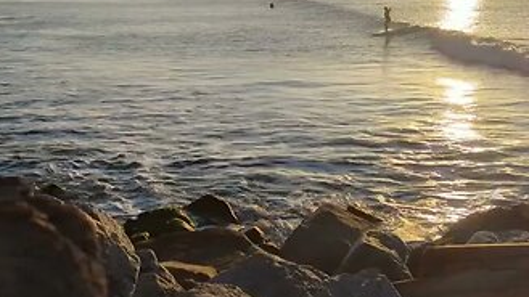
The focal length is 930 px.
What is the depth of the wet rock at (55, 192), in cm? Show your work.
Opposite edges: (40, 186), (67, 196)
Physical size ≈ 32.1 cm
Size in the image = sqrt((67 - 40)^2 + (196 - 186)^2) = 29 px
Distance from the camera = focal length * physical size / size in the image = 930 * 32.1 / 29 = 1029.4 cm
